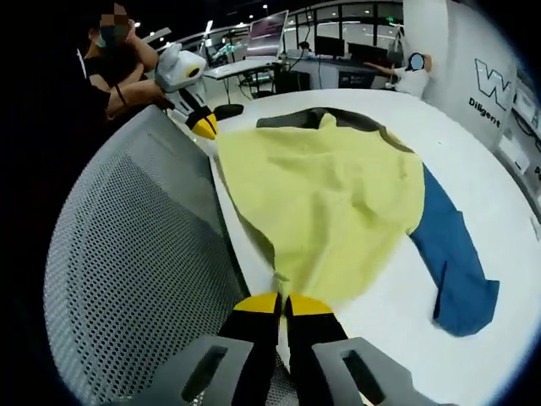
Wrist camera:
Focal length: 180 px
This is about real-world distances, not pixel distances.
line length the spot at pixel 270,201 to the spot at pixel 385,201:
155 millimetres
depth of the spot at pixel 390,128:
368 millimetres
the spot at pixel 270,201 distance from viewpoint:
230 millimetres
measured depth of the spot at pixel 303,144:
288 millimetres
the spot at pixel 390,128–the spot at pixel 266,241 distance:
427 millimetres
